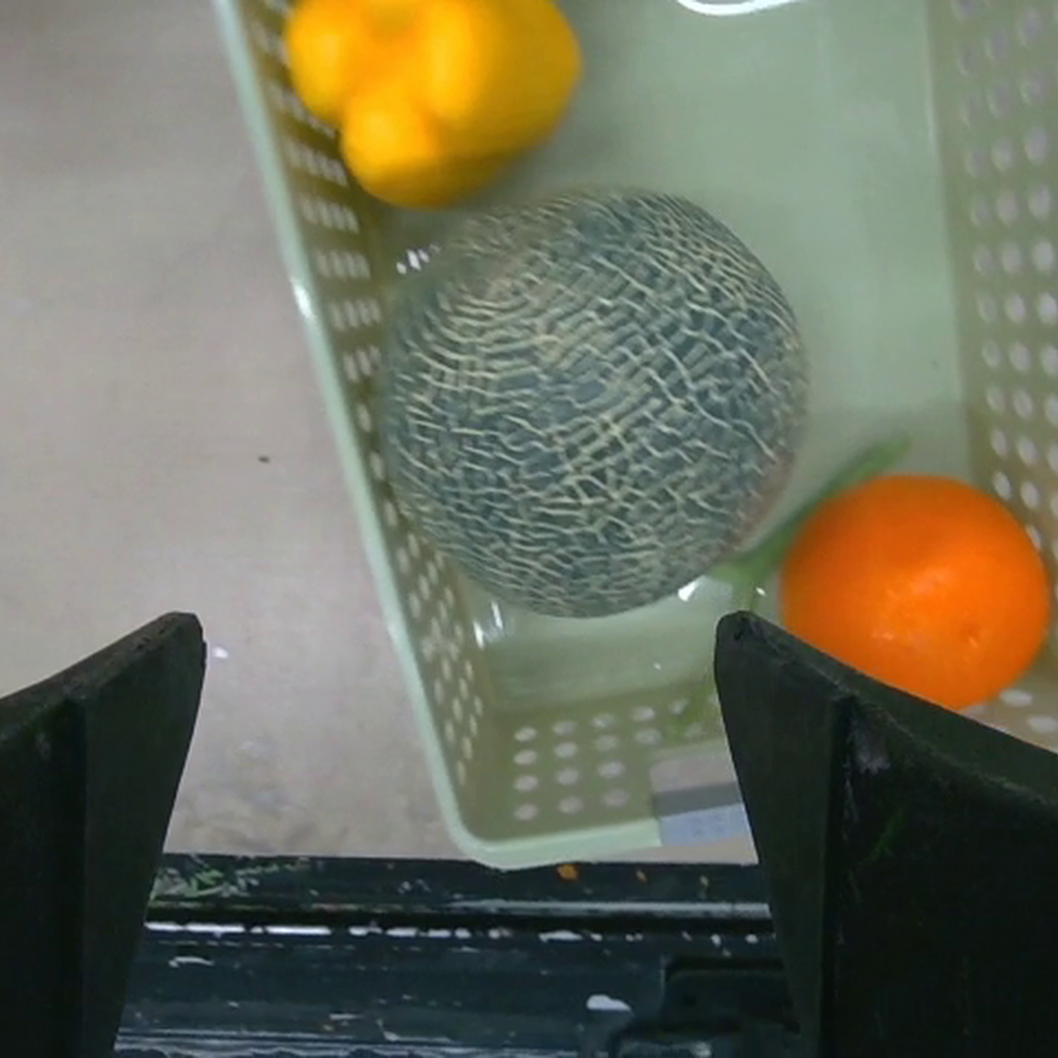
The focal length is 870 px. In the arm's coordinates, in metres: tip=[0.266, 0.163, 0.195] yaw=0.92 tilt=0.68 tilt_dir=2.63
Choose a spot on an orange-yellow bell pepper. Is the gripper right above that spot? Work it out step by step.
Orange-yellow bell pepper: pixel (437, 89)
Where the gripper would land: (490, 545)
Gap right in the image ≈ -0.015 m
Gap up in the image ≈ 0.110 m
Image right, in the arm's axes = (cos(yaw), sin(yaw)) = (cos(0.92), sin(0.92)) = (0.606, 0.796)
Image up, in the arm's axes = (-sin(yaw), cos(yaw)) = (-0.796, 0.606)
Move = gap right × image right + gap up × image up = -0.015 × (0.606, 0.796) + 0.110 × (-0.796, 0.606) = (-0.097, 0.055) m
Goal = tip + move = (0.266, 0.163) + (-0.097, 0.055) = (0.169, 0.218) m
Distance to move = √((-0.097)² + 0.055²) = 0.112 m
Lined up (within 0.02 m)? 0.112 ≥ 0.02, so no
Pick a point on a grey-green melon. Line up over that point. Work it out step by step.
Grey-green melon: pixel (594, 397)
Where the gripper would land: (490, 545)
Gap right in the image ≈ 0.024 m
Gap up in the image ≈ 0.037 m
Image right, in the arm's axes = (cos(yaw), sin(yaw)) = (cos(0.92), sin(0.92)) = (0.606, 0.796)
Image up, in the arm's axes = (-sin(yaw), cos(yaw)) = (-0.796, 0.606)
Move = gap right × image right + gap up × image up = 0.024 × (0.606, 0.796) + 0.037 × (-0.796, 0.606) = (-0.015, 0.042) m
Goal = tip + move = (0.266, 0.163) + (-0.015, 0.042) = (0.251, 0.205) m
Distance to move = √((-0.015)² + 0.042²) = 0.045 m
Lined up to begin with (within 0.02 m)? 0.045 ≥ 0.02, so no
